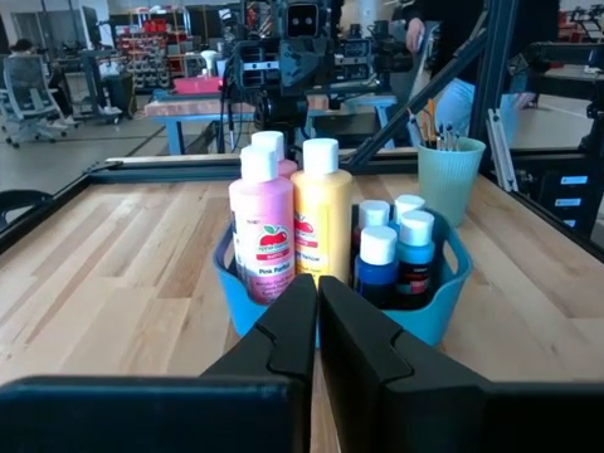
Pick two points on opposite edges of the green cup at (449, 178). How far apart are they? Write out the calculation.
Real size ≈ 6.9 cm
Opposite edges: (419, 169), (472, 185)
Size in the image = √((472 − 419)² + (185 − 169)²) = 55 px
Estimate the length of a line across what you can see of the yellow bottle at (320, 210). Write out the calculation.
Real size ≈ 4.4 cm
Opposite edges: (296, 211), (350, 209)
Size in the image = √((350 − 296)² + (211 − 209)²) = 54 px
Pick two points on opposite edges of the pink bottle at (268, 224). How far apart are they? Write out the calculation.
Real size ≈ 4.6 cm
Opposite edges: (234, 226), (292, 223)
Size in the image = √((292 − 234)² + (226 − 223)²) = 58 px
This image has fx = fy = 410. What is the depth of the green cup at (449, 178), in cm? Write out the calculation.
Distance = focal length × real size ÷ size in the image = 410 × 6.9 ÷ 55 = 51.4 cm
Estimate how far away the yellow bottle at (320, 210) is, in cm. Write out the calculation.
Distance = focal length × real size ÷ size in the image = 410 × 4.4 ÷ 54 = 33.4 cm
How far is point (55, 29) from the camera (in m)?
4.041
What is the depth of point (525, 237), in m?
0.436
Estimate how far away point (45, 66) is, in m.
4.100
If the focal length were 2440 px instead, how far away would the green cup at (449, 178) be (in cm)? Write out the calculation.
Distance = focal length × real size ÷ size in the image = 2440 × 6.9 ÷ 55 = 306.1 cm
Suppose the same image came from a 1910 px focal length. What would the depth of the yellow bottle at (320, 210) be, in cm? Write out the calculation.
Distance = focal length × real size ÷ size in the image = 1910 × 4.4 ÷ 54 = 155.6 cm
